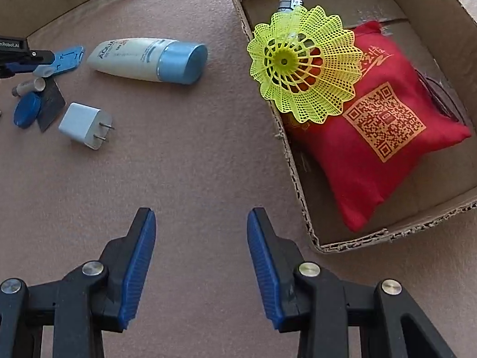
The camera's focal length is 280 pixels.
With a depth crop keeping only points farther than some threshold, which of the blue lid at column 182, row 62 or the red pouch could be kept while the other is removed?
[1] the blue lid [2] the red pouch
1
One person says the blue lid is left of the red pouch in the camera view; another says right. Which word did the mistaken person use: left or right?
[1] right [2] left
1
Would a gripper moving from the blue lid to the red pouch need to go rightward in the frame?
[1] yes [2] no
1
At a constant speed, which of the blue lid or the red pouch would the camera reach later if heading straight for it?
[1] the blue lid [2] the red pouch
1
